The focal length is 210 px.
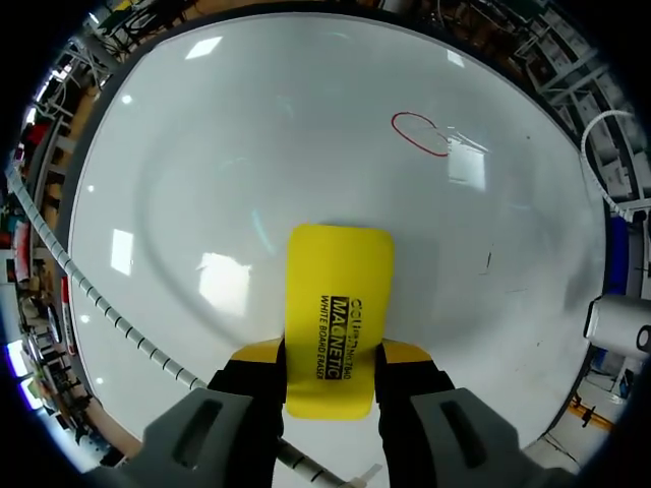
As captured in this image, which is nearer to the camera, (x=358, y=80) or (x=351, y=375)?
(x=351, y=375)

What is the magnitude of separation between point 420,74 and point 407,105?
0.05 meters

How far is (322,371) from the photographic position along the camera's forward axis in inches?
3.47

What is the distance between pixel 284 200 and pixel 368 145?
64mm

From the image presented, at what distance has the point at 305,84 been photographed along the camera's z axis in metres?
0.12

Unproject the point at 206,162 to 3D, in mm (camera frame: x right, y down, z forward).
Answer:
(-85, -59, 120)

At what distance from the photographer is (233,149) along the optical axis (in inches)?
4.76

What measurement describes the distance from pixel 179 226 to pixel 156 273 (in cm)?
4.2

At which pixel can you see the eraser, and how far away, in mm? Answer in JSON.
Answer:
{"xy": [339, 304], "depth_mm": 88}

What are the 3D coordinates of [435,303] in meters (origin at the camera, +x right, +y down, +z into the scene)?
(0.067, 0.035, 0.123)

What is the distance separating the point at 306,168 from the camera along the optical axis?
122 mm

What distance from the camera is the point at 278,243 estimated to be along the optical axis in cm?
12.1

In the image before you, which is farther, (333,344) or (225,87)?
(225,87)

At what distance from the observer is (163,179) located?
11.8 centimetres

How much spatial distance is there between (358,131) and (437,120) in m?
0.07

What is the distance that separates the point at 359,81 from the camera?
12.5 cm

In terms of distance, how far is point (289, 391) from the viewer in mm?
88
